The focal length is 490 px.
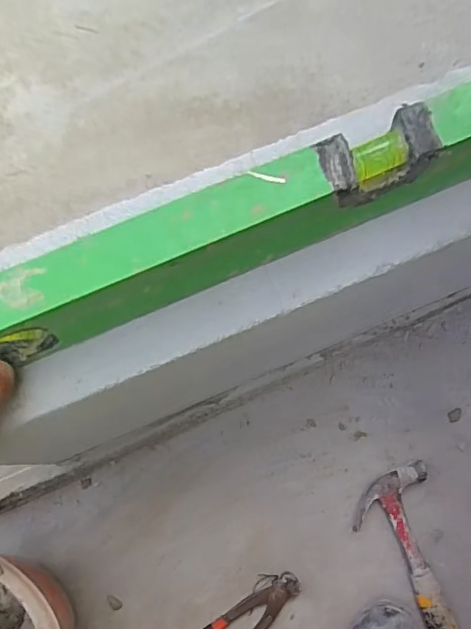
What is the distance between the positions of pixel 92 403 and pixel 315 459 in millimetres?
240

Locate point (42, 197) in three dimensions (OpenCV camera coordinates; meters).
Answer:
(-0.190, -0.094, 0.620)

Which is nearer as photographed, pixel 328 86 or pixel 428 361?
pixel 428 361

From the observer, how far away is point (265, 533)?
510mm

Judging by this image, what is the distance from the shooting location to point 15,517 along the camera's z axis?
1.724 feet

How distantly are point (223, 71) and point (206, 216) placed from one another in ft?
1.381

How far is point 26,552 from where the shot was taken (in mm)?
515

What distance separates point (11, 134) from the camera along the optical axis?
0.641 meters

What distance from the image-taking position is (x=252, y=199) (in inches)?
11.29

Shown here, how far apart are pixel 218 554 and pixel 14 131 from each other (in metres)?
0.487

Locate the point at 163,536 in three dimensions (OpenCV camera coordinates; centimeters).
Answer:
(-8.2, 25.0, 51.4)

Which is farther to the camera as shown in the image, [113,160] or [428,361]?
[113,160]

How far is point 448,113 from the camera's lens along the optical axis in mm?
296

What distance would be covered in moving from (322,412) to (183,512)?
19.4cm

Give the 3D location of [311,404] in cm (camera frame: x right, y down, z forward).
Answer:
(8.8, 10.8, 55.0)

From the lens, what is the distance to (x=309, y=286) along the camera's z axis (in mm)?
335

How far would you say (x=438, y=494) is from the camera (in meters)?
0.507

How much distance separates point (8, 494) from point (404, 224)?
441 mm

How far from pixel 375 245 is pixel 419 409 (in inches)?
10.87

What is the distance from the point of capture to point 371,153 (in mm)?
302
